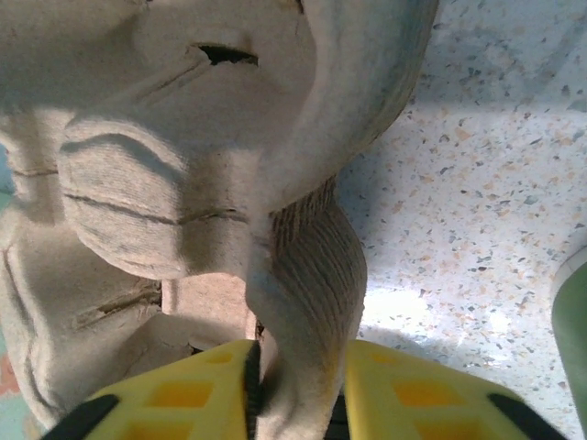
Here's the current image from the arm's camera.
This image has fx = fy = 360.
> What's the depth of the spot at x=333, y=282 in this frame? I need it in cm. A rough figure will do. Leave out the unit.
9
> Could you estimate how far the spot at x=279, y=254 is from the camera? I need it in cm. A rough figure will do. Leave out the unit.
8
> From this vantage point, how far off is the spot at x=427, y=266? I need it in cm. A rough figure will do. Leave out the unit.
16
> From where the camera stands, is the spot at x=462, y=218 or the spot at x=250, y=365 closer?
spot at x=250, y=365
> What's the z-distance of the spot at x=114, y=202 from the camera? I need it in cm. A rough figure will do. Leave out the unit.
8
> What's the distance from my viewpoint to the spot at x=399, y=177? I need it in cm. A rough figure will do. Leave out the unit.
15
